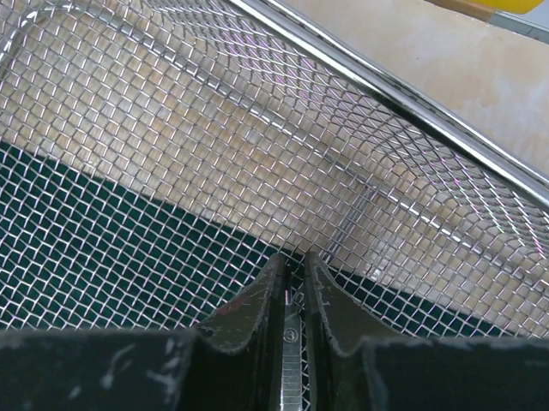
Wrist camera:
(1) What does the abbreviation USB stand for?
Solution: Universal Serial Bus
(2) camera to the spot located at column 543, row 112 distance pls
I need it in millimetres. Digits only.
Solution: 140
(3) The tray located at column 456, row 137 or point column 468, row 311: which one is farther away from the camera?
Solution: point column 468, row 311
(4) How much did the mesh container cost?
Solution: I can't tell its price from the photo.
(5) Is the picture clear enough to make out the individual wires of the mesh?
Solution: Yes, the individual wires of the mesh can be made out clearly.
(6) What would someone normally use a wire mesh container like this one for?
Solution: It is normally used for holding, storing or carrying things.
